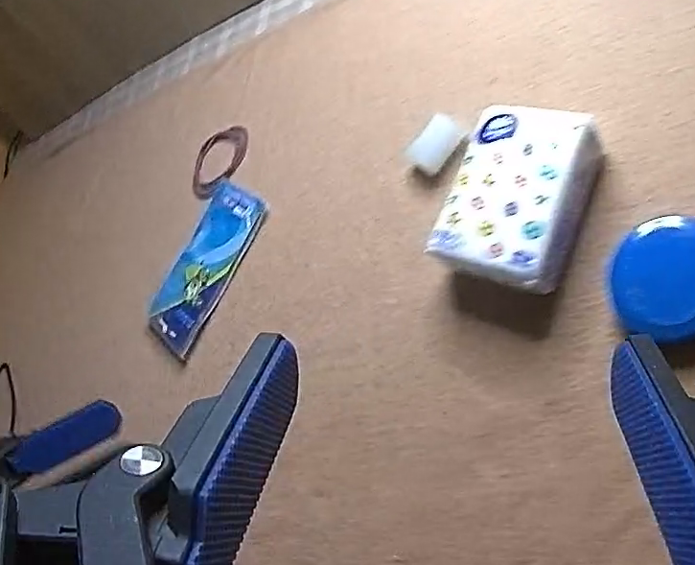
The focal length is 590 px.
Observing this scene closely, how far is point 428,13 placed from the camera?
34.1cm

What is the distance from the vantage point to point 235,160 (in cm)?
40.1

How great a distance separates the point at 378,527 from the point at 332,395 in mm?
69

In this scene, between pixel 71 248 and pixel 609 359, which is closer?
pixel 609 359

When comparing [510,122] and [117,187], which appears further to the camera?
[117,187]

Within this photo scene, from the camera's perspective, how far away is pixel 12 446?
0.819 ft

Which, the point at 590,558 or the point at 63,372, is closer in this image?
the point at 590,558

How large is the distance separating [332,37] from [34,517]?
376mm

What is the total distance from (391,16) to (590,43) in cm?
14.8

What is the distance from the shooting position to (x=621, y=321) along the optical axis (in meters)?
0.212

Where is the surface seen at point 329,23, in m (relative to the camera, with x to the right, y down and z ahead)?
(-0.017, -0.185, 0.400)

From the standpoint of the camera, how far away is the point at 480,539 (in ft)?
0.725

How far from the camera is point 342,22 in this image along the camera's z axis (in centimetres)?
39.0

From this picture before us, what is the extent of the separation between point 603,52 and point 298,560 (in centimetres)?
29.3

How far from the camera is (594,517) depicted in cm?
19.7

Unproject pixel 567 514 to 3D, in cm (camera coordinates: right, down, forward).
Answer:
(7.9, 9.2, 20.4)

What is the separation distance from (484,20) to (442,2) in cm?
4.1

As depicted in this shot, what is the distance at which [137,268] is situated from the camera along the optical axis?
43.6 centimetres

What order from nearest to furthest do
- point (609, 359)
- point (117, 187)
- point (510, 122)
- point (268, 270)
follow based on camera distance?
point (609, 359) → point (510, 122) → point (268, 270) → point (117, 187)

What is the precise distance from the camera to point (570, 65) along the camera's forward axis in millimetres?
266

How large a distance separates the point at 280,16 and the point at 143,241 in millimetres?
212

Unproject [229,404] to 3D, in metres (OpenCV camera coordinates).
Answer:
(-0.021, 0.021, 0.101)

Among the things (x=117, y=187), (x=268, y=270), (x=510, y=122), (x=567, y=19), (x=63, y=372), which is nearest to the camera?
(x=510, y=122)
